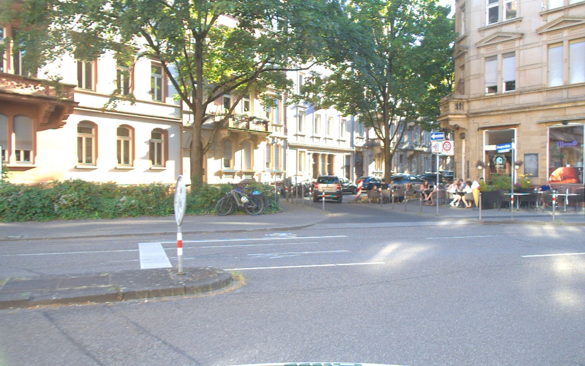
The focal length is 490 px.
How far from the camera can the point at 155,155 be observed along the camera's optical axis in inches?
1194

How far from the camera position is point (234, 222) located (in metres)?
16.8

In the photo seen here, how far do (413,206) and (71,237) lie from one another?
16.5 metres

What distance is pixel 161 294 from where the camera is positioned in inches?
238

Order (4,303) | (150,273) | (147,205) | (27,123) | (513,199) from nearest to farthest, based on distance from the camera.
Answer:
(4,303), (150,273), (147,205), (513,199), (27,123)

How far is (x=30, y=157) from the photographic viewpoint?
26037 mm

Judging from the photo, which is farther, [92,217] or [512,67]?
[512,67]

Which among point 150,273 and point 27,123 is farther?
point 27,123

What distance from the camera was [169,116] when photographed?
3089cm

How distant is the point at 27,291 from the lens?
598 cm

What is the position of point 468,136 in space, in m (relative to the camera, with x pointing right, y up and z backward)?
(9.86, 2.40, -28.28)

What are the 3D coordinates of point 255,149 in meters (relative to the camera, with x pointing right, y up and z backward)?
(-3.25, 2.26, -38.06)

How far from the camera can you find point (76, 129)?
2571 centimetres

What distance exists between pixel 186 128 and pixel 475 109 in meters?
17.8

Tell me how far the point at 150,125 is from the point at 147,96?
1638 millimetres

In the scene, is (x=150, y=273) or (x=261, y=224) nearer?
(x=150, y=273)

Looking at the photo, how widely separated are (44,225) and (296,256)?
10062 mm

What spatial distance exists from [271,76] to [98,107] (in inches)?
376

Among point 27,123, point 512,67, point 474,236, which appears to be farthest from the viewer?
point 512,67

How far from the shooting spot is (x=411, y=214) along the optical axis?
20820mm

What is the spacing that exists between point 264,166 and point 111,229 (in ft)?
80.3

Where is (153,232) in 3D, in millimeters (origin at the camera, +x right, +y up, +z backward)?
(-4165, -1443, -14255)

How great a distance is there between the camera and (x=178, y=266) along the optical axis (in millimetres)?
8356
